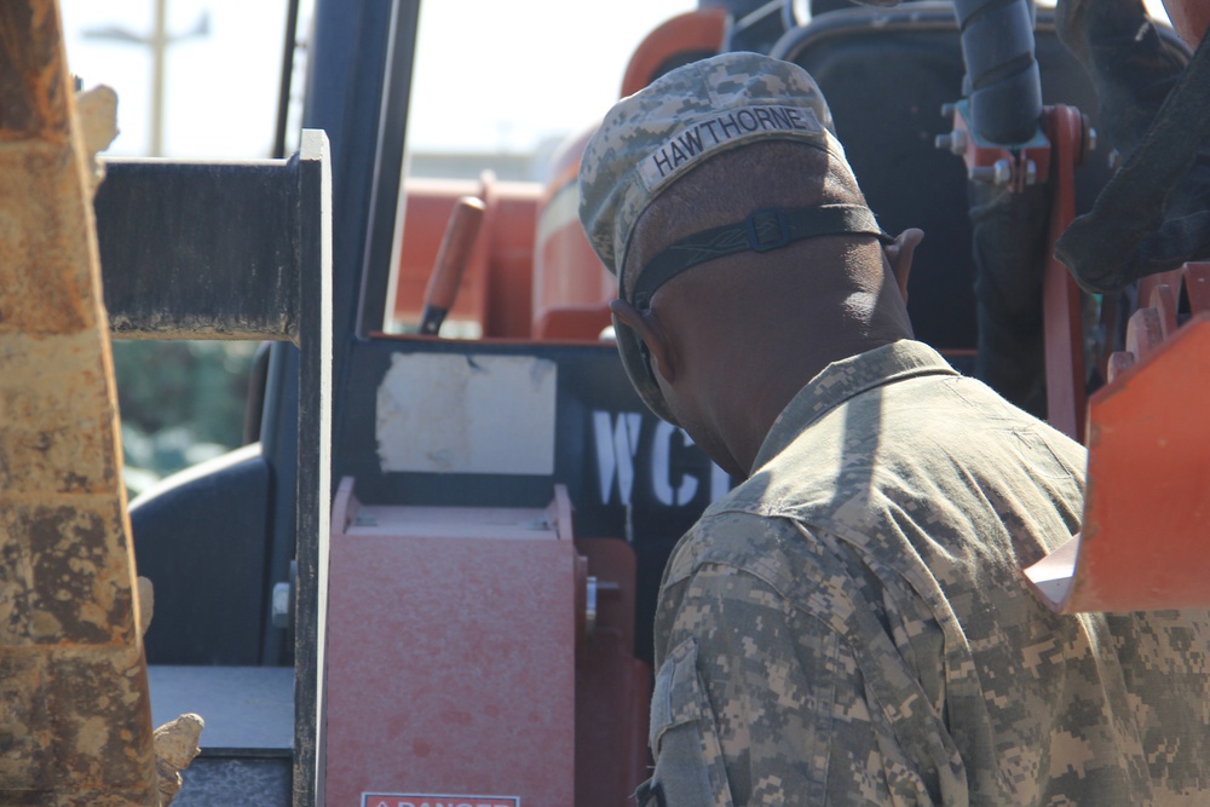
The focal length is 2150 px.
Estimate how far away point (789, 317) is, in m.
1.366
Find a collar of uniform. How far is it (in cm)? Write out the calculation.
Location: (847, 387)
Endpoints: (753, 465), (927, 346)
Span in the image = sqrt((927 - 753)^2 + (465 - 346)^2) = 211 px
Actual span ≈ 13.1 cm
Distance from the camera = focal length * actual span / span in the image = 2150 * 13.1 / 211 = 133.5 cm
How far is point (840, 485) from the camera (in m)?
1.245
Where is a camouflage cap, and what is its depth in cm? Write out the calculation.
Location: (691, 137)
Endpoints: (580, 197), (805, 71)
Span in the image = sqrt((805 - 580)^2 + (197 - 71)^2) = 258 px
Actual span ≈ 17.9 cm
Distance from the camera = focal length * actual span / span in the image = 2150 * 17.9 / 258 = 149.2 cm
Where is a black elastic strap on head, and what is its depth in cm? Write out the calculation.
Location: (755, 238)
Endpoints: (639, 272), (869, 209)
Span in the image = sqrt((869 - 639)^2 + (272 - 209)^2) = 238 px
Actual span ≈ 15.5 cm
Distance from the camera = focal length * actual span / span in the image = 2150 * 15.5 / 238 = 140.0 cm
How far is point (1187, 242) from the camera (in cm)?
143.1
